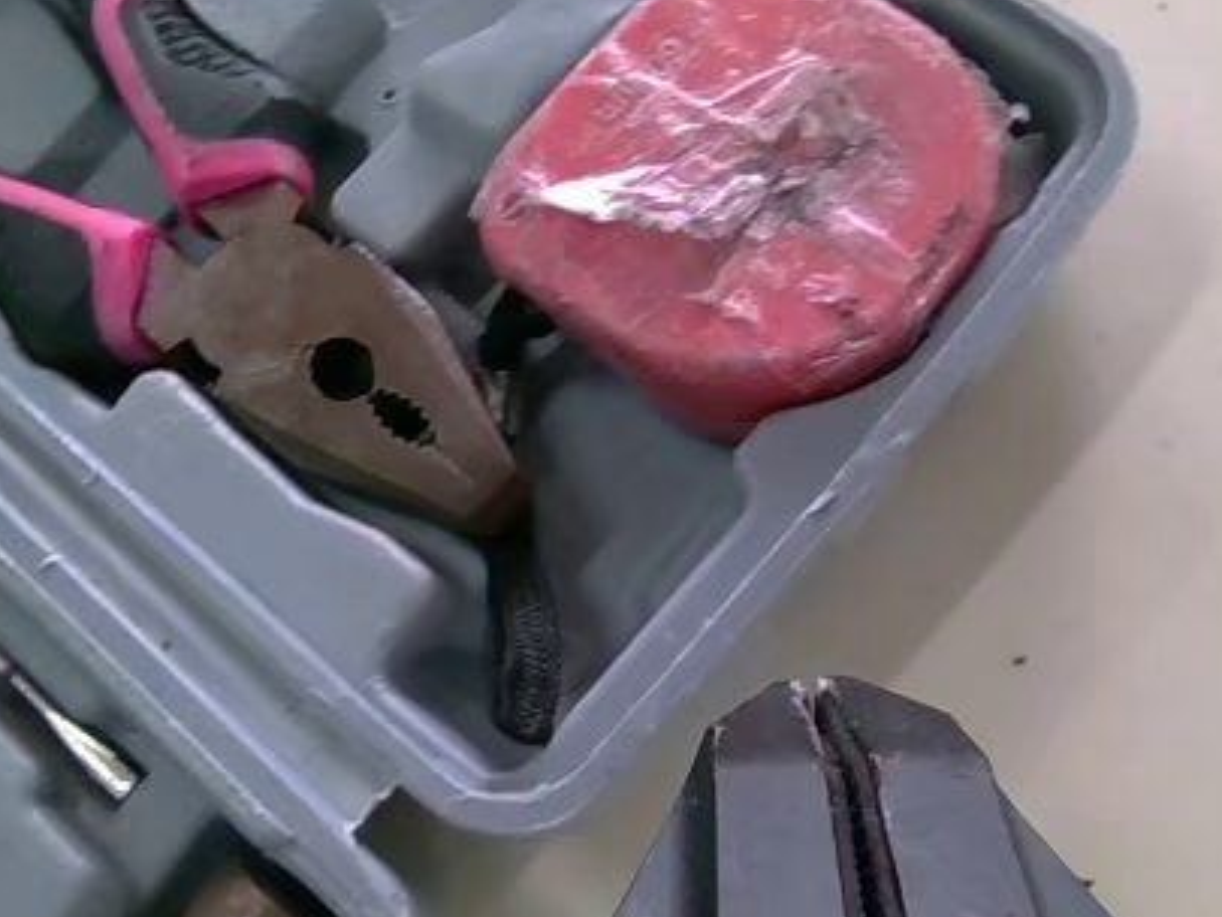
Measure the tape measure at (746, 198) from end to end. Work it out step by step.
Actual size ~ 5.4 cm
Opposite edges: (615, 366), (896, 7)
Size in the image = sqrt((896 - 615)**2 + (366 - 7)**2) = 456 px
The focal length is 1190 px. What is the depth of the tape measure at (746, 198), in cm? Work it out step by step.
Distance = focal length * actual size / size in the image = 1190 * 5.4 / 456 = 14.1 cm
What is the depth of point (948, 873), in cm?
7.0
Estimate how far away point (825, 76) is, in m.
0.138
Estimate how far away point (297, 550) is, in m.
0.143
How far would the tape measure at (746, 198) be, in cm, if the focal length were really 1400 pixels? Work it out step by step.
Distance = focal length * actual size / size in the image = 1400 * 5.4 / 456 = 16.6 cm
